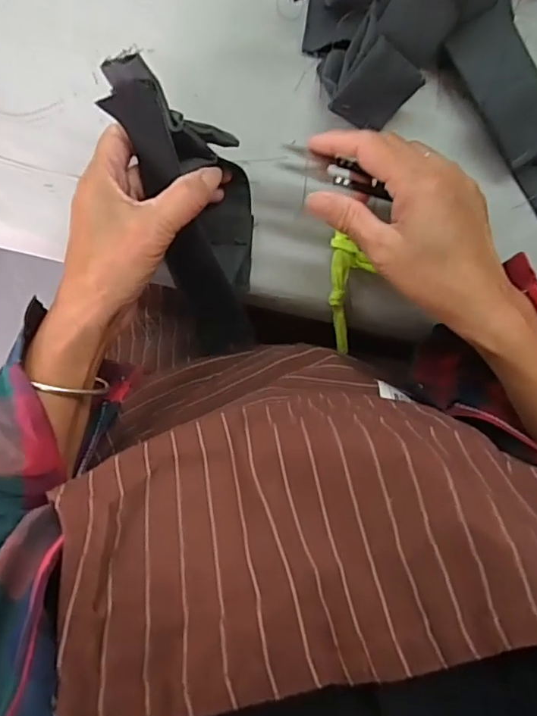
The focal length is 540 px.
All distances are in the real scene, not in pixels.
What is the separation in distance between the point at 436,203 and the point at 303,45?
165 millimetres

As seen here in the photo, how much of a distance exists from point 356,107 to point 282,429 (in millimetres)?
228

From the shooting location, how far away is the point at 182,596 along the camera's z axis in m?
0.179

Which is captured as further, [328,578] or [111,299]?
[111,299]

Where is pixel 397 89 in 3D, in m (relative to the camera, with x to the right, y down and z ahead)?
(0.085, -0.176, 0.332)

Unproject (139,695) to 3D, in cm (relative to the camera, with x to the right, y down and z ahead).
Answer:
(-3.3, 8.7, 15.0)

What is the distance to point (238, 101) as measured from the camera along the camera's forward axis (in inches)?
13.94

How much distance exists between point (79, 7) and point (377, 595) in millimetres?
391

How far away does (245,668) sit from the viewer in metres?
0.158

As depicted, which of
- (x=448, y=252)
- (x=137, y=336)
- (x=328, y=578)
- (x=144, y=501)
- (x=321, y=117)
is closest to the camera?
(x=328, y=578)

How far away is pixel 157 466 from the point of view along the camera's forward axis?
222 millimetres

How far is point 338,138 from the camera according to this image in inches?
11.71

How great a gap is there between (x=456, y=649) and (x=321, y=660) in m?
0.042

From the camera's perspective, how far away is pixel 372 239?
0.290 meters

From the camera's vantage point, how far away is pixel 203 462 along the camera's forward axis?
225 mm

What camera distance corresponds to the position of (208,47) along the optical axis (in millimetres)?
351

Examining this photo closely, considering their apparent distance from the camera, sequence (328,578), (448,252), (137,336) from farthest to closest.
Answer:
(137,336), (448,252), (328,578)

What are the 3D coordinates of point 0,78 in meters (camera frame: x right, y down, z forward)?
(-0.181, -0.189, 0.353)

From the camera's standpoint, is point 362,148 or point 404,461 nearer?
point 404,461

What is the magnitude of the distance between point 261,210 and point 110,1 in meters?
0.174

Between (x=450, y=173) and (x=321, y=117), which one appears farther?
(x=321, y=117)

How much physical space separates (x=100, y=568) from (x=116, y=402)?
231mm

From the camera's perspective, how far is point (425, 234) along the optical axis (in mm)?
276
